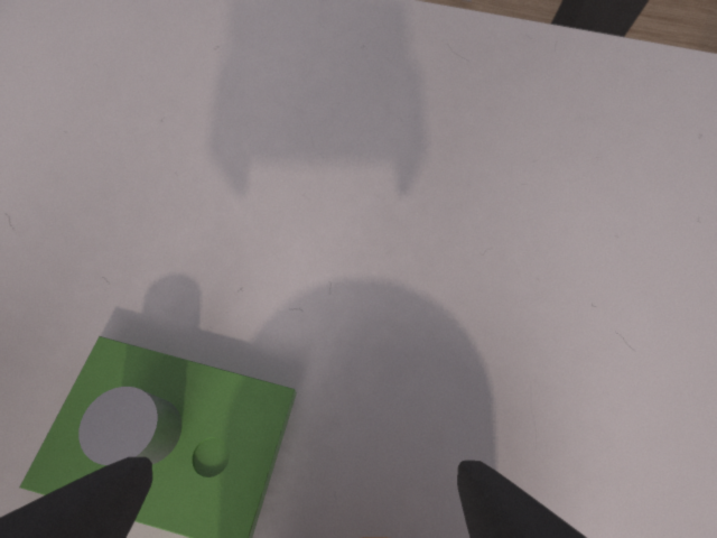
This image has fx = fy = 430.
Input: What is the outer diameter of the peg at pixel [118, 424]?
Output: Roughly 1 in.
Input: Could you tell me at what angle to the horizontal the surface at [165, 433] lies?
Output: Roughly 90 degrees.
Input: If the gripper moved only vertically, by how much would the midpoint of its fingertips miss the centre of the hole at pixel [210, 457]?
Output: Roughly 2 in.
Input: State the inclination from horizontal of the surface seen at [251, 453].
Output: Roughly 0 degrees.
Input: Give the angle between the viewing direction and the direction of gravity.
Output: Roughly 25 degrees.
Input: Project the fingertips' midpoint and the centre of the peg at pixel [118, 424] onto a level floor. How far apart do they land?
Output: Roughly 3 in.
